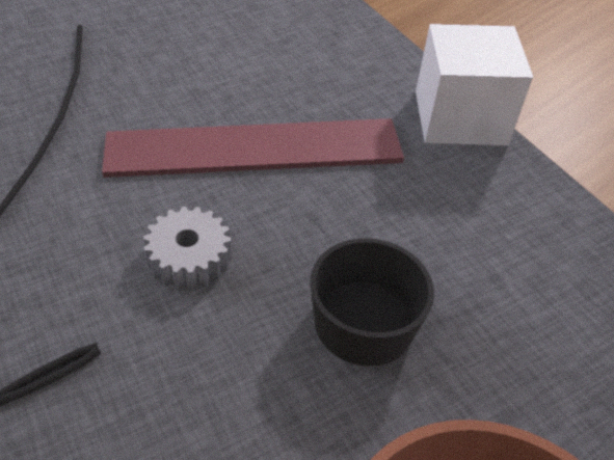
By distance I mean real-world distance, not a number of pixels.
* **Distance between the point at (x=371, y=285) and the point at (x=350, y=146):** 8.8 centimetres
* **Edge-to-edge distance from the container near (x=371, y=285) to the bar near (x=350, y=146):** 7.3 centimetres
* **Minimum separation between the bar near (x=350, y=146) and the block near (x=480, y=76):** 1.5 centimetres
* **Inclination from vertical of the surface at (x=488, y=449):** 3 degrees
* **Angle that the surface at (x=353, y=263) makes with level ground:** 83 degrees
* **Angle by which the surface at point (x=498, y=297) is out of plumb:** 90 degrees
